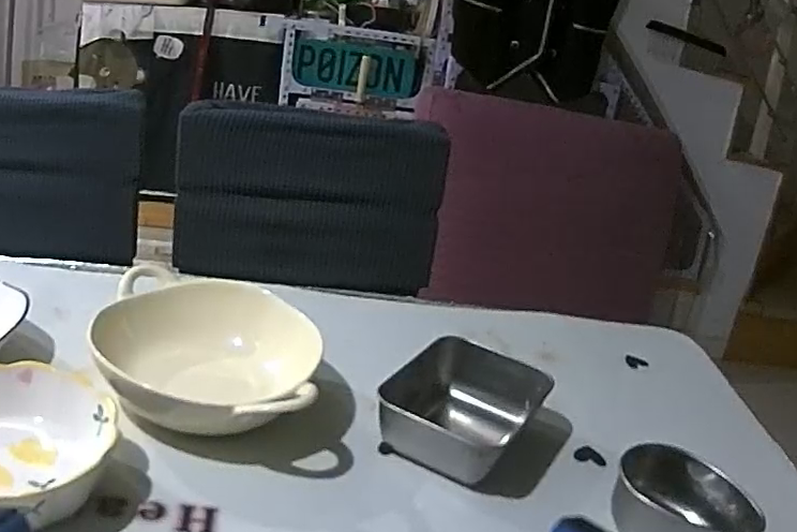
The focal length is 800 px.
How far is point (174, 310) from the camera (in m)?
0.665
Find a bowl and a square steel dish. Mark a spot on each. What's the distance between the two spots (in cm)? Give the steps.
Bowl: at (194, 356), depth ~ 67.6 cm
Square steel dish: at (462, 400), depth ~ 66.4 cm
Gap in the image plane ~ 22.9 cm
Depth gap = 67.6 - 66.4 = 1.2 cm
Total distance = sqrt(gap in the image plane**2 + depth gap**2) = sqrt(22.9**2 + 1.2**2) = 22.9 cm
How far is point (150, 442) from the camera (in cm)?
57.4
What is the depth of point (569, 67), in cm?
197.4
